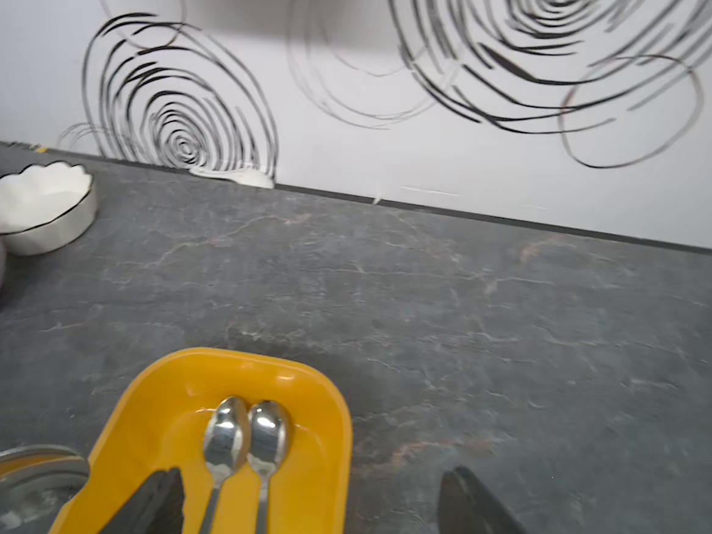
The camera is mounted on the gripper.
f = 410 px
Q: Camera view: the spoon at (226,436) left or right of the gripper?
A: left
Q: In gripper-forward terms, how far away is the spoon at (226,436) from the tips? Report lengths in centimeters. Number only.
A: 15.9
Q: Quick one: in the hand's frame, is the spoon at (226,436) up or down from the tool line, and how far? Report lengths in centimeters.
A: 16.6 down
